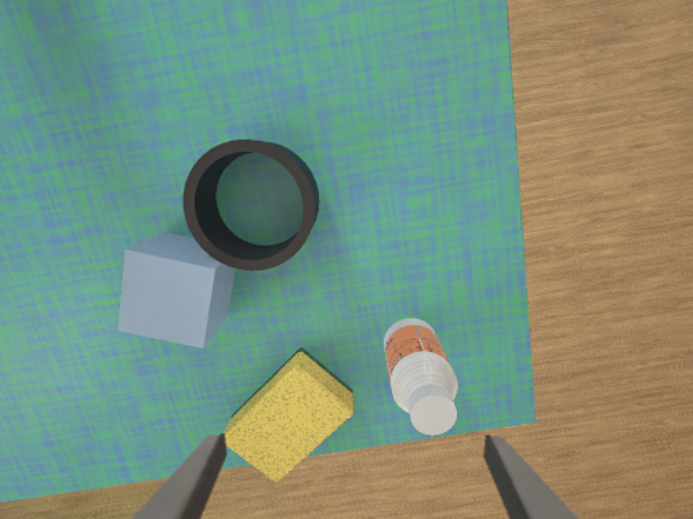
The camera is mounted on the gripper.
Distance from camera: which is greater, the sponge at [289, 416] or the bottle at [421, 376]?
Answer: the sponge
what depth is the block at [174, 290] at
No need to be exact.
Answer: 28 centimetres
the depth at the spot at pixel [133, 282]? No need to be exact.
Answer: 28 centimetres
